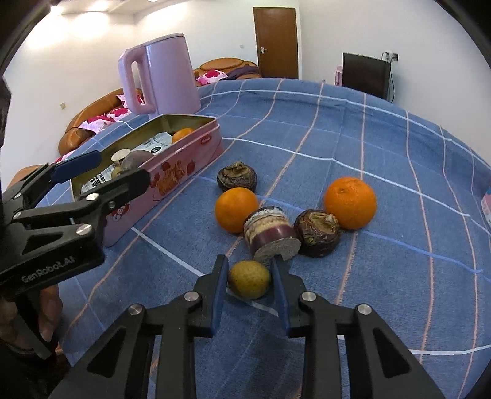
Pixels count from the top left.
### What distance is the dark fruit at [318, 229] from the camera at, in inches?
4.9

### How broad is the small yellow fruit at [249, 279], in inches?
1.0

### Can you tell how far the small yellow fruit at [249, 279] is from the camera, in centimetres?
10.5

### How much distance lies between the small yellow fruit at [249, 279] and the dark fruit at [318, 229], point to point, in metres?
0.058

